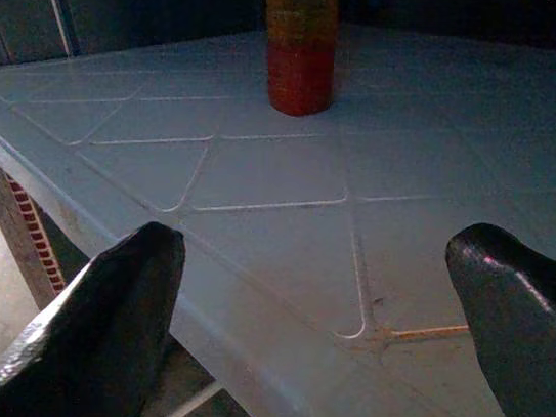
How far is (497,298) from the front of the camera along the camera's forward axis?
0.264 feet

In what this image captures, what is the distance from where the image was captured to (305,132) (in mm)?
317

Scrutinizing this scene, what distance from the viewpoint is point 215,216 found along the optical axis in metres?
0.22

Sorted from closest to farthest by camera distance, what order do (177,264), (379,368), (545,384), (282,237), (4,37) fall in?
(545,384) < (177,264) < (379,368) < (282,237) < (4,37)

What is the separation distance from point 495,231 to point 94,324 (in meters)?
0.08

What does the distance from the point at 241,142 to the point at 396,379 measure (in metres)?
0.21

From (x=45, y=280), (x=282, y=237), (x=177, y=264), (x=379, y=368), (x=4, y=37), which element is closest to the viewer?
(x=177, y=264)

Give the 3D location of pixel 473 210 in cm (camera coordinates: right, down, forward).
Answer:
(10.4, 0.1, 22.0)

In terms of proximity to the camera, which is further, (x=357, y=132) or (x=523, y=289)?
(x=357, y=132)

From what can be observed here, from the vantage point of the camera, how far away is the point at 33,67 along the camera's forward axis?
50.3 centimetres

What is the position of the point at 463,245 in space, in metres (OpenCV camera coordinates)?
(0.043, 0.009, 0.095)

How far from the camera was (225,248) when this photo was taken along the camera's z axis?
0.20 metres

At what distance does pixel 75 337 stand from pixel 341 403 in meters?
0.09

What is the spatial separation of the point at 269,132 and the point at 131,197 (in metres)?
0.12

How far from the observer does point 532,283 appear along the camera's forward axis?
72mm

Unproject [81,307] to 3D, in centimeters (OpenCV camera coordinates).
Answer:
(-3.1, 1.6, 6.5)

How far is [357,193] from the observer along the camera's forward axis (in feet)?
0.78

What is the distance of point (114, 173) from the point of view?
264mm

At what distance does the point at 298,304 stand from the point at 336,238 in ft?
0.16

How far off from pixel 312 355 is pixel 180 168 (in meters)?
0.17

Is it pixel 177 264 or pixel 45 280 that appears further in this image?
pixel 45 280

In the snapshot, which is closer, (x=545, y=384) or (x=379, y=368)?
(x=545, y=384)

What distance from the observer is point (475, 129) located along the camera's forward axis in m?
0.32
